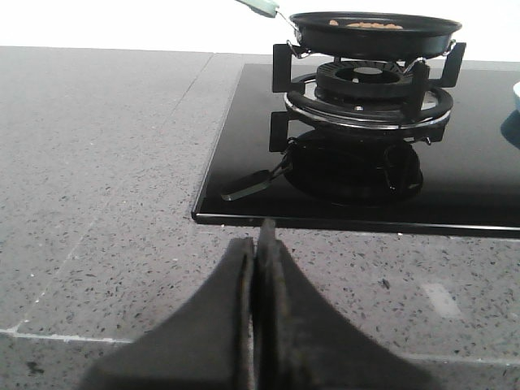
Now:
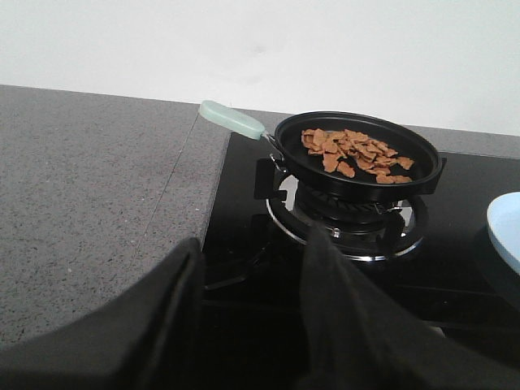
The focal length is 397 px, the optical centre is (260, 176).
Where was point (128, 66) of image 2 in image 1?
[140, 16]
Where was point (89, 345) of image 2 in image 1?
on the gripper
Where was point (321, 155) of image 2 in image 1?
hidden
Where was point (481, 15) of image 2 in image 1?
out of view
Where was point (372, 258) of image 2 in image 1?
[398, 127]
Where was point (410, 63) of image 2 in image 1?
out of view
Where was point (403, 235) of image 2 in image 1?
[428, 107]
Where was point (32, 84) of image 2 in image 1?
[49, 44]
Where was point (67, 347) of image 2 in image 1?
on the gripper
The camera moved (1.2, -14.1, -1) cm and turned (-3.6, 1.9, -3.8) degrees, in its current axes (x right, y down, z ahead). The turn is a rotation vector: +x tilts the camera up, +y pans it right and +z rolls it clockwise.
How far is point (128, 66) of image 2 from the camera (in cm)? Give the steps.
In image 1: (140, 16)
Lens distortion: small
Corrected for the turn = (140, 16) rotated by (3.6, -1.9, 3.8) degrees = (134, -24)
Parallax in y = -24 − 66 = -90 px
Pixels from centre = -24 − 176 = -200 px
Depth = (focal length × move down − pixels from centre × move ahead) ÷ parallax = (397 × (-14.1) − (-200) × (-1)) ÷ (-90) = (-5597.7 − 200) ÷ (-90) = -5797.7 ÷ (-90) = 64.4 cm
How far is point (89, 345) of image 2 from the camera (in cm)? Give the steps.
In image 1: it moves with the camera, so can't triangulate
Estimated depth ≈ 6.3 cm
